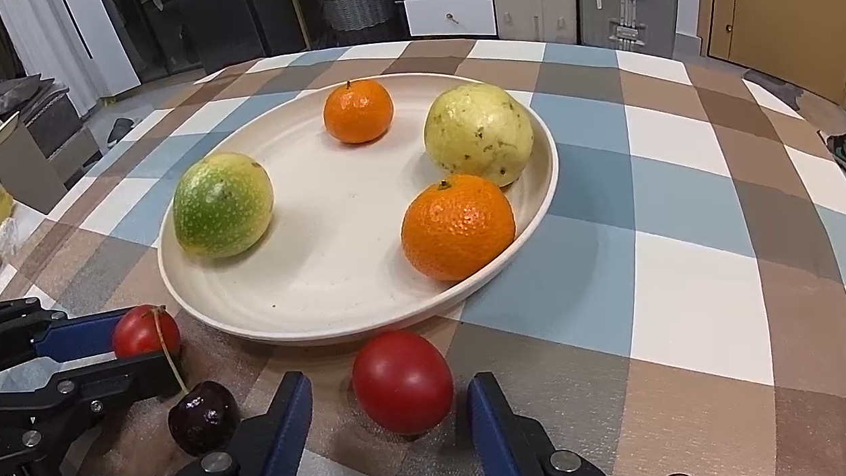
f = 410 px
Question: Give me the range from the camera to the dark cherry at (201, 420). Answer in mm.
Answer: Roughly 133 millimeters from the viewpoint.

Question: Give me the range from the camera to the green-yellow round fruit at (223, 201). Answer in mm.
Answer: Roughly 180 millimeters from the viewpoint.

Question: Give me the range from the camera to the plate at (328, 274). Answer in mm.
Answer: Roughly 190 millimeters from the viewpoint.

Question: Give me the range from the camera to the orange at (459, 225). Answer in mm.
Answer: Roughly 145 millimeters from the viewpoint.

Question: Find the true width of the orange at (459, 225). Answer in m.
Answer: Roughly 0.044 meters.

